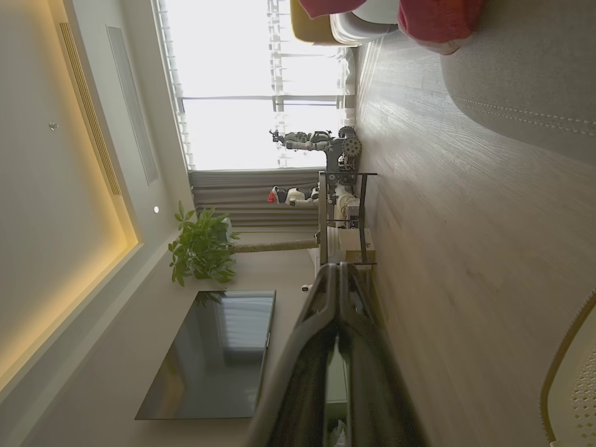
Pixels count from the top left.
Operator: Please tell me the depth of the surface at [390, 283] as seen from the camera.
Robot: Approximately 219.7 centimeters.
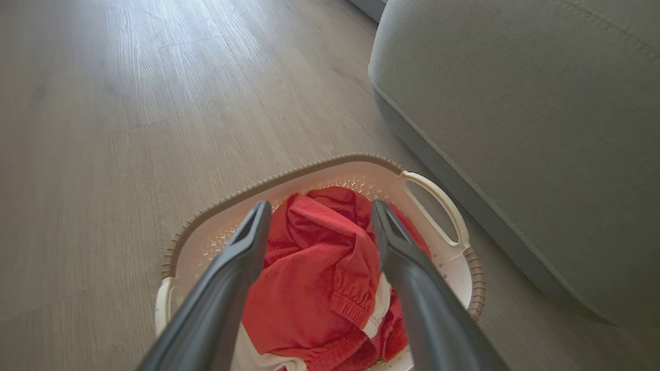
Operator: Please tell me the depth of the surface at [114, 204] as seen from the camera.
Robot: Approximately 43.2 centimeters.
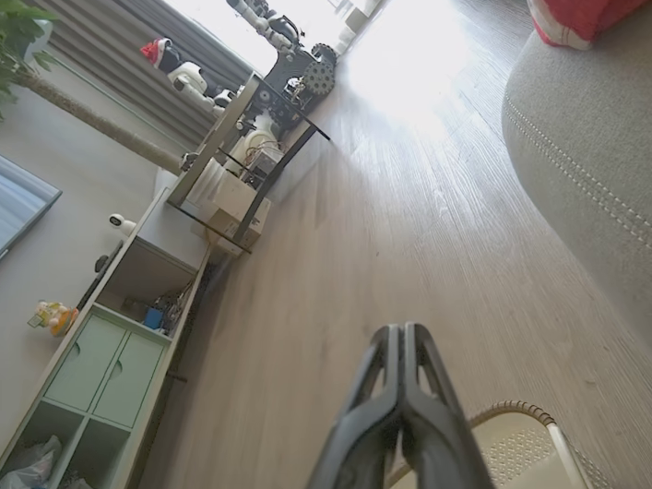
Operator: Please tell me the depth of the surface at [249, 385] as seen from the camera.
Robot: Approximately 154.3 centimeters.
